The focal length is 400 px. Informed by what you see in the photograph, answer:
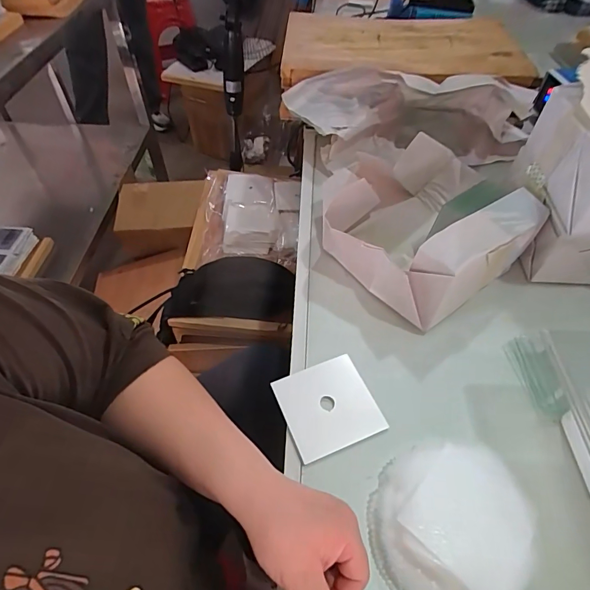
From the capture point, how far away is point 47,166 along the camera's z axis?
64.53 inches

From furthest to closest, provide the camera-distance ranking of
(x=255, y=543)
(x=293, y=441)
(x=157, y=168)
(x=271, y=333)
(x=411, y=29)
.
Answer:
(x=157, y=168), (x=411, y=29), (x=271, y=333), (x=293, y=441), (x=255, y=543)

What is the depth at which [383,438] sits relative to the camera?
0.41m

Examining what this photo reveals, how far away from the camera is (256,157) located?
1.73 metres

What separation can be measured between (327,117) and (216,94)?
1.19 meters

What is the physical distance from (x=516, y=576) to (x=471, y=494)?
2.47 inches

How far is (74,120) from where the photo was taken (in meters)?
1.56

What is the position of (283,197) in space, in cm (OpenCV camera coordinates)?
(-2.8, -22.4, 91.7)

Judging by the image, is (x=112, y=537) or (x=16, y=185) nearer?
(x=112, y=537)

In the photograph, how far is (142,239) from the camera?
126.1 cm

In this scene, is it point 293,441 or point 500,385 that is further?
point 500,385

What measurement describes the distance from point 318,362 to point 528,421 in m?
0.24

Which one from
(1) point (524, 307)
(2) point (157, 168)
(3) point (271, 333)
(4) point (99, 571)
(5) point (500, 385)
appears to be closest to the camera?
(4) point (99, 571)

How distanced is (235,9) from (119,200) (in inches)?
25.66

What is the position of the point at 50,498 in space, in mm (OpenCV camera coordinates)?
(-128, 107, 208)

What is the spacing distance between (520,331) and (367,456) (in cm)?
26.0

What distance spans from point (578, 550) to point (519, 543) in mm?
79

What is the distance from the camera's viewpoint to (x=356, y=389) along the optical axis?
447 mm

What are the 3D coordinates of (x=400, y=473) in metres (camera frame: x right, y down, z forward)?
(0.099, 0.168, 0.374)

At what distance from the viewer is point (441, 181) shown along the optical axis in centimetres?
63.8

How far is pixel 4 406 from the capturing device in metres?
0.22

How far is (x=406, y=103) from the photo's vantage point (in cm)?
75.2

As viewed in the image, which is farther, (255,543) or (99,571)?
(255,543)
